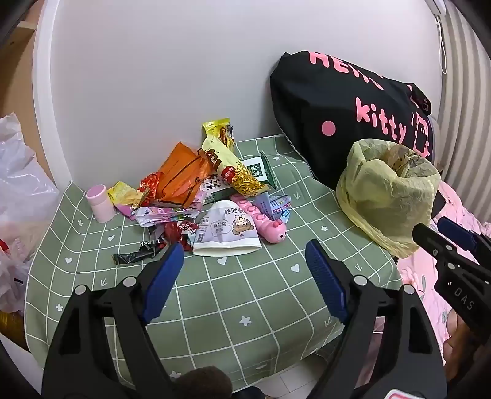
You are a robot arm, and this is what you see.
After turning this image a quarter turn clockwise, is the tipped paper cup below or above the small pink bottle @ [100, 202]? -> below
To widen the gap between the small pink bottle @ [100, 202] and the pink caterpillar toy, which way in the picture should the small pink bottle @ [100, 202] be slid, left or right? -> left
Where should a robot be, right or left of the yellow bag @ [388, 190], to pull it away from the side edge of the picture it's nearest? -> left
